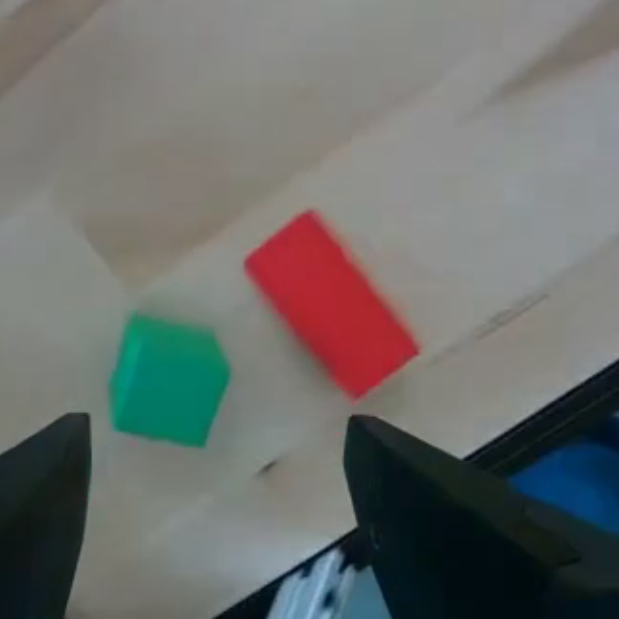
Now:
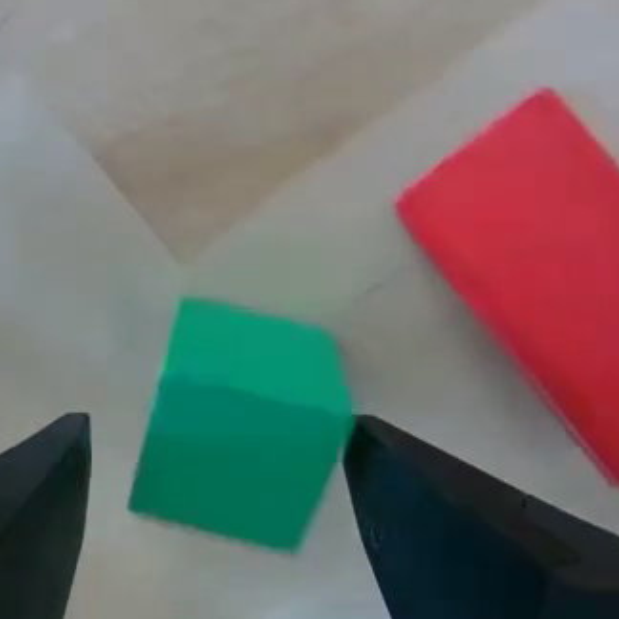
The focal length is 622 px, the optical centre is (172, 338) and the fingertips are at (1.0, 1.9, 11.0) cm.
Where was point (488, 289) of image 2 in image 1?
[290, 307]
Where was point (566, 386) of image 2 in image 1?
[327, 355]
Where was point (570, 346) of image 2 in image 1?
[327, 334]
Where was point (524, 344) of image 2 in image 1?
[307, 335]
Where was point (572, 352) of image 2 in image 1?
[328, 337]
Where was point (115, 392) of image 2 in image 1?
[89, 373]
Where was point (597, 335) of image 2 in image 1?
[338, 328]
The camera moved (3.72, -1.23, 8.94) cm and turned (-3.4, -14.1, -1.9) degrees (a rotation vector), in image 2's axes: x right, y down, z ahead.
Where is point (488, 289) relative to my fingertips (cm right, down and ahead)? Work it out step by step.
Same point in image 1: (290, 307)
Lens distortion: small, but the shift is too small to rely on once the turn is undone
Depth by eye ≈ 10.4 cm
Right of the camera = (x - centre x) × depth / focal length = (488 - 172) × 10.4 / 622 = 5.3 cm
Down from the camera = (y - centre y) × depth / focal length = (289 - 338) × 10.4 / 622 = -0.8 cm
Offset = (right, down, depth) - fingertips = (5.3, -0.8, 10.4) - (1.0, 1.9, 11.0) = (4.3, -2.7, -0.6) cm
Between the fingers? no
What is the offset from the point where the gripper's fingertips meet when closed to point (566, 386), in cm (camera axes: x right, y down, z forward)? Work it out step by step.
Same point in image 1: (327, 355)
Lens distortion: small
Corrected for the turn = (327, 355) rotated by (3.4, 14.1, 1.9) degrees = (504, 326)
Parallax in x = 504 - 566 = -62 px
Pixels from centre = 504 - 172 = 332 px
Depth = (focal length × move right - pixels from centre × move ahead) / parallax = (622 × 3.72 - 332 × 8.94) / (-62) = (2313.84 - 2968.08) / (-62) = -654.24 / (-62) = 10.6 cm
Right of the camera = (x - centre x) × depth / focal length = (566 - 172) × 10.6 / 622 = 6.7 cm
Down from the camera = (y - centre y) × depth / focal length = (386 - 338) × 10.6 / 622 = 0.8 cm
Offset = (right, down, depth) - fingertips = (6.7, 0.8, 10.6) - (1.0, 1.9, 11.0) = (5.7, -1.1, -0.4) cm
Between the fingers? no
